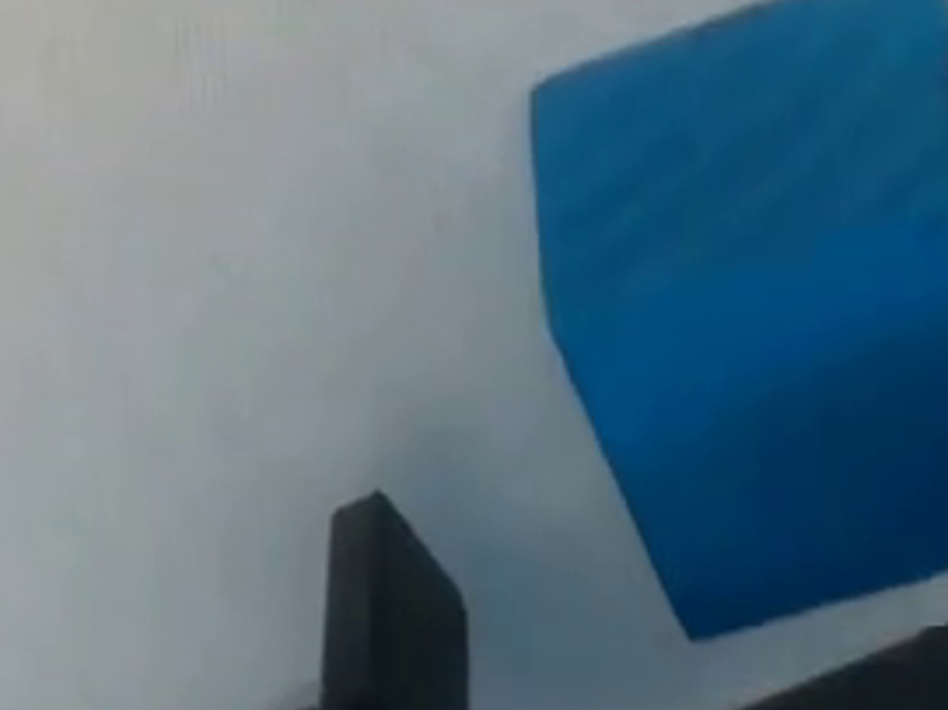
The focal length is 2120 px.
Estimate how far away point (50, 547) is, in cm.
30.5
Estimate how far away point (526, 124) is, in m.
0.259
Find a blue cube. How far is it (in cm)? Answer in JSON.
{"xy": [781, 243], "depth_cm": 21.6}
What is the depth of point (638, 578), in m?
0.311
